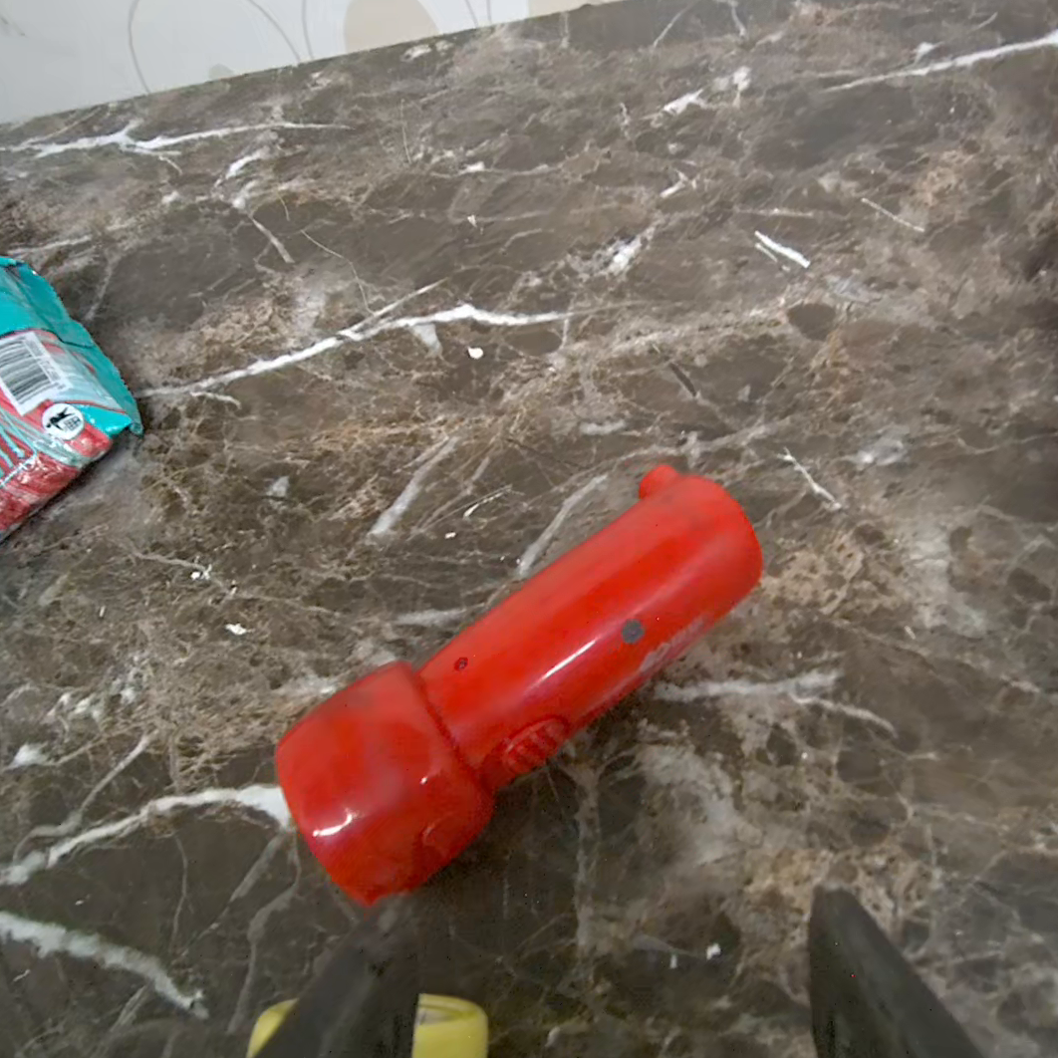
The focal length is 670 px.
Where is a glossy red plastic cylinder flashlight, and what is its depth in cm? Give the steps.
Pixel: (523, 682)
Edge pixels: (306, 840), (751, 526)
Size in the image = sqrt((751 - 306)^2 + (840 - 526)^2) = 545 px
Real size ≈ 11.8 cm
Distance = focal length * real size / size in the image = 670 * 11.8 / 545 = 14.5 cm
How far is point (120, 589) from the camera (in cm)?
22.7
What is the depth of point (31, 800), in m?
0.198
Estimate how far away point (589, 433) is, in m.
0.225
